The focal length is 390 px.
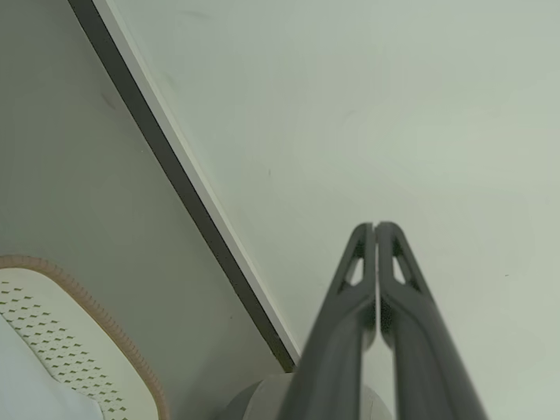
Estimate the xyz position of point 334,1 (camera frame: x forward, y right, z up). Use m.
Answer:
(0.540, 0.077, 0.301)

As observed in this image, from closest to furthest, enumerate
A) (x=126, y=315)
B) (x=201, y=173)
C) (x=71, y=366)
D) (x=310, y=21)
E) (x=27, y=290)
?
(x=27, y=290) < (x=71, y=366) < (x=310, y=21) < (x=126, y=315) < (x=201, y=173)

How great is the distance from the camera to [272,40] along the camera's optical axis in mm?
596

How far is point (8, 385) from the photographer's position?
447mm

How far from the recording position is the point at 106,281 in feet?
2.09

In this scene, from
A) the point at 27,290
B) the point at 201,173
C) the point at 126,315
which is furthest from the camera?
the point at 201,173

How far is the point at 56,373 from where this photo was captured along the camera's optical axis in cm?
48.9

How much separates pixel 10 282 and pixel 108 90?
0.40 m

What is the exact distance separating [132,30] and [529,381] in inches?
43.98

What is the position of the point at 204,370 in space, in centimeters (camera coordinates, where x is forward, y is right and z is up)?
(77.9, -13.9, -30.9)

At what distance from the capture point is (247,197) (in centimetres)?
76.8

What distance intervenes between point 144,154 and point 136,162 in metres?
0.03

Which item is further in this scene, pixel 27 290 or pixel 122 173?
pixel 122 173

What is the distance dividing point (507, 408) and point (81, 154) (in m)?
1.11

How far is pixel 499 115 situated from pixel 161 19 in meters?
0.55

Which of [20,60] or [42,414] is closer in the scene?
[42,414]

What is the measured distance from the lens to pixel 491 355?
0.82m

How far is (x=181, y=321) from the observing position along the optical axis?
750 mm

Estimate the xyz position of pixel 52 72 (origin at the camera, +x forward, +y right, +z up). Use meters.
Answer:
(0.616, -0.321, 0.198)

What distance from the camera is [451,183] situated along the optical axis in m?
0.63

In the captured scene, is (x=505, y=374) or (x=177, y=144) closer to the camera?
(x=177, y=144)

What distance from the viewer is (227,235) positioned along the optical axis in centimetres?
81.7

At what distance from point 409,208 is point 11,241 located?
1.900 feet
